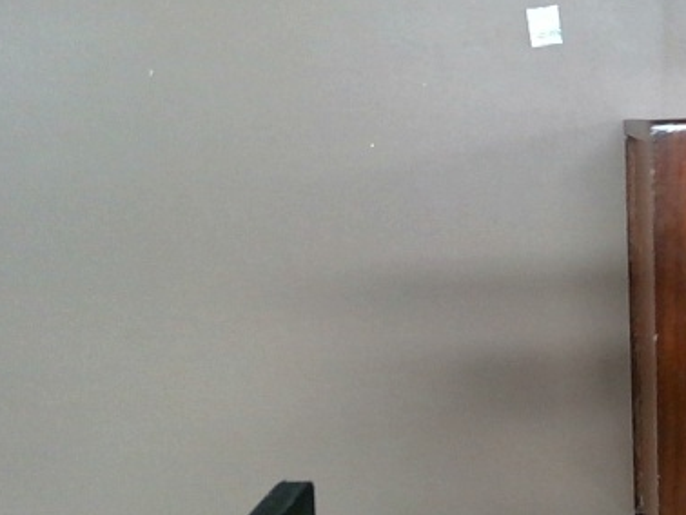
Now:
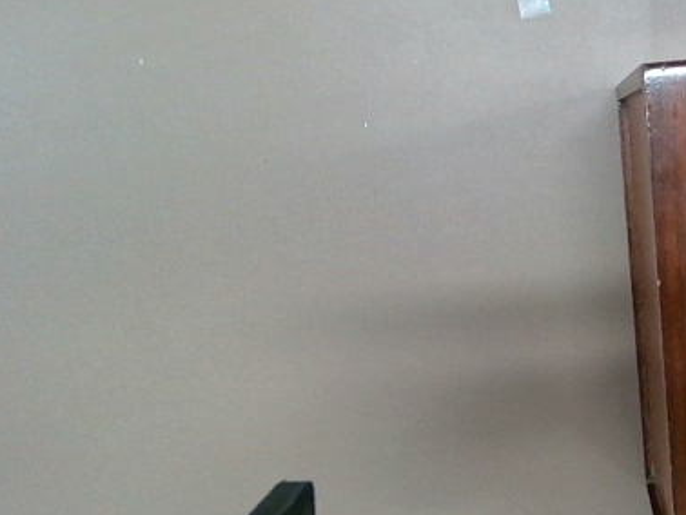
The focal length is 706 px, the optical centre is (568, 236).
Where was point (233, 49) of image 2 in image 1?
[243, 64]
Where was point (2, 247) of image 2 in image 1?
[7, 249]
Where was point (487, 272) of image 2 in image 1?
[486, 298]
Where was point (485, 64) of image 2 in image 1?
[494, 91]
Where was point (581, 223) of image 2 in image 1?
[583, 254]
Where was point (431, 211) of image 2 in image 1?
[433, 234]
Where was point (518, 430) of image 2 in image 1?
[510, 454]
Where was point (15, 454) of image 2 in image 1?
[11, 452]
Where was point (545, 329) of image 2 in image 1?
[542, 356]
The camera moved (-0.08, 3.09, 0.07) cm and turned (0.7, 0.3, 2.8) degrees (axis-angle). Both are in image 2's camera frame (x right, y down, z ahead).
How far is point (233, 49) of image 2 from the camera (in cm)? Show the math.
Match in image 1: (243, 64)
Lens distortion: small
Corrected for the turn = (243, 64) rotated by (-0.7, -0.3, -2.8) degrees = (232, 89)
Disparity in y = 89 − 49 = 40 px
Pixels from centre = 89 − 236 = -147 px
Depth = (focal length × move down − pixels from centre × move ahead) / disparity = (706 × 3.09 − (-147) × 0.07) / 40 = (2181.54 − (-10.29)) / 40 = 2191.83 / 40 = 54.8 cm
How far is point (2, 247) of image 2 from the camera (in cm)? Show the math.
Match in image 1: (7, 249)
Lens distortion: too large to triangulate
Depth ≈ 57.2 cm
